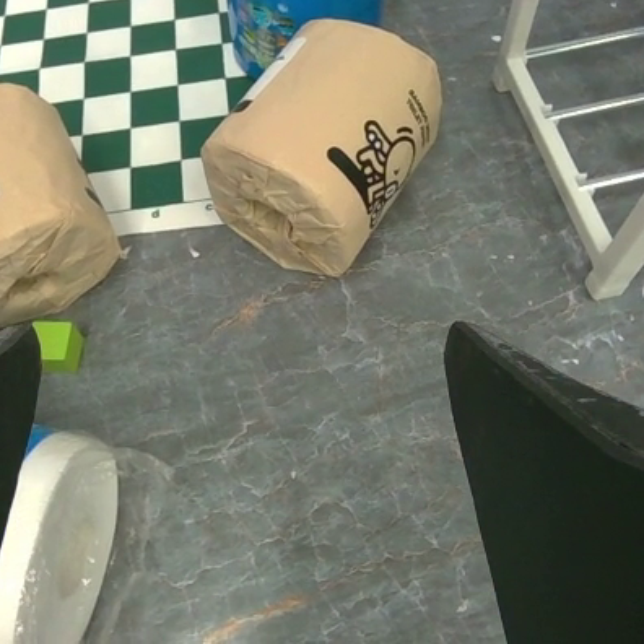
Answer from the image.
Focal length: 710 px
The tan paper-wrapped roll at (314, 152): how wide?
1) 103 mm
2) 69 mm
1
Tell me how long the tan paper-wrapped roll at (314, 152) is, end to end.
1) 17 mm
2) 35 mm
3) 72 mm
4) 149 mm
4
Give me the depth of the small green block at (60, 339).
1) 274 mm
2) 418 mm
2
